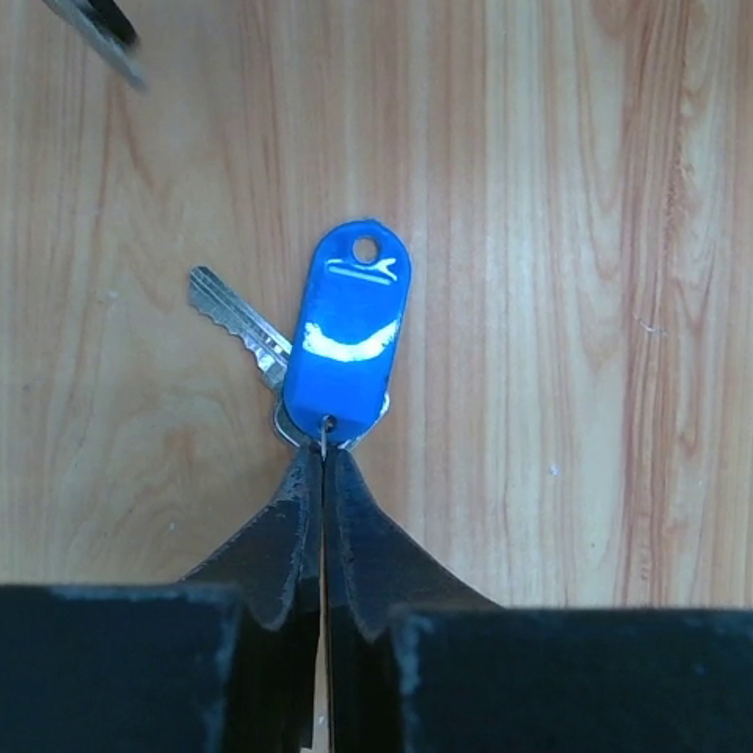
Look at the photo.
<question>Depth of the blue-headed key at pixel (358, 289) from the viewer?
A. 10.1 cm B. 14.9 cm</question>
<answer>B. 14.9 cm</answer>
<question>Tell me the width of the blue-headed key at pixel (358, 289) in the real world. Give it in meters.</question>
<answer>0.022 m</answer>
